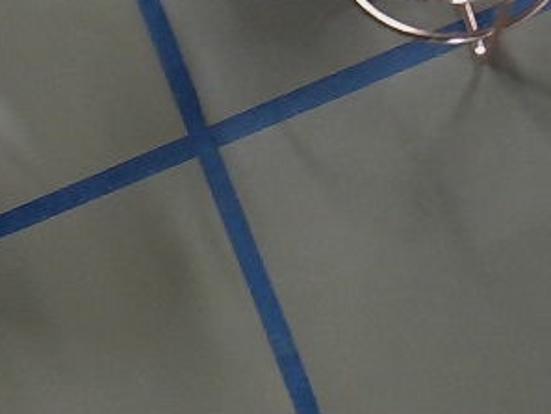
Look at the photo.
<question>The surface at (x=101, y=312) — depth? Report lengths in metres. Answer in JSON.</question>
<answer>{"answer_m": 0.367}</answer>
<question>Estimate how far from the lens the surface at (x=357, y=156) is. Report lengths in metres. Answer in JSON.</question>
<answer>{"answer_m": 0.346}</answer>
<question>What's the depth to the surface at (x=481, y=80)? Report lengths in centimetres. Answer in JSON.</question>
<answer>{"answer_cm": 33.7}</answer>
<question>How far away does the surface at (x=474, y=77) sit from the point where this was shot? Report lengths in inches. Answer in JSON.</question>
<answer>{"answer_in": 13.3}</answer>
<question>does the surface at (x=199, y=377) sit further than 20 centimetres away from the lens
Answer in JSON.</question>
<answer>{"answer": true}</answer>
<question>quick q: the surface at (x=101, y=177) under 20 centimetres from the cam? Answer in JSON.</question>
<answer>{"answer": false}</answer>
